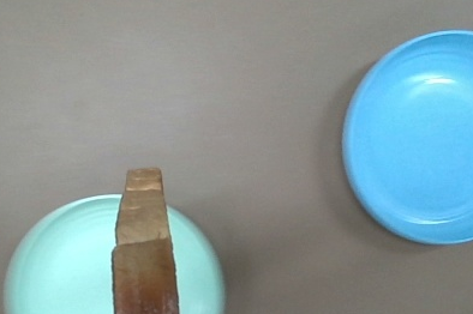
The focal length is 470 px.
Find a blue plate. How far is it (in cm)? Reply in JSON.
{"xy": [450, 134], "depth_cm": 44.4}
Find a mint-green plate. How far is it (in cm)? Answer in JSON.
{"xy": [60, 272], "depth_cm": 45.6}
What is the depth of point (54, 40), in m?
0.437
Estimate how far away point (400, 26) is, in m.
0.438
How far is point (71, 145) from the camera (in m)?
0.448
